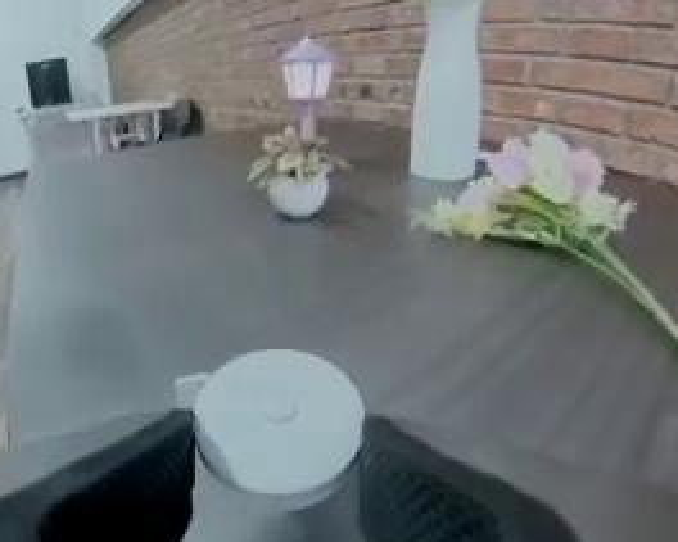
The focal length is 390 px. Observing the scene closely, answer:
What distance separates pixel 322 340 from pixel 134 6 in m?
2.946

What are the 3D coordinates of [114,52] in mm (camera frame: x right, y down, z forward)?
(-2185, -2155, 3060)

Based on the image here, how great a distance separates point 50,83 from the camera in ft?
9.806

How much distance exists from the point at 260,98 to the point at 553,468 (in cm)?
142.2

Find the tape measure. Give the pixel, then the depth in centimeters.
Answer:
(276,414), 10.0 centimeters

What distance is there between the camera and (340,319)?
24.6 centimetres

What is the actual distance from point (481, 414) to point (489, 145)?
0.669 meters

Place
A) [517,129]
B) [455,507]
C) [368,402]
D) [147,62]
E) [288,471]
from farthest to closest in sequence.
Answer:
[147,62], [517,129], [368,402], [288,471], [455,507]

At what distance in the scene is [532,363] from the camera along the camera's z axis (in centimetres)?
21.0

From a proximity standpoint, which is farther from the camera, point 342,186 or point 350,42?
point 350,42

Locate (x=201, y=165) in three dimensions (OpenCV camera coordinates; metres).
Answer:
(-0.227, -0.175, 0.602)

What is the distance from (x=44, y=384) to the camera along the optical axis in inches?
6.92

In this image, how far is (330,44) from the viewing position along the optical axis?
0.976 metres

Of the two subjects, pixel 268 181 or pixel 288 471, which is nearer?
pixel 288 471

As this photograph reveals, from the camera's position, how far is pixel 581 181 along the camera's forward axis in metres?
0.357

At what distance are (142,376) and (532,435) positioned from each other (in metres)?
0.195

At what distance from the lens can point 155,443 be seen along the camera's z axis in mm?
79

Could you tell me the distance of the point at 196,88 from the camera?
68.45 inches
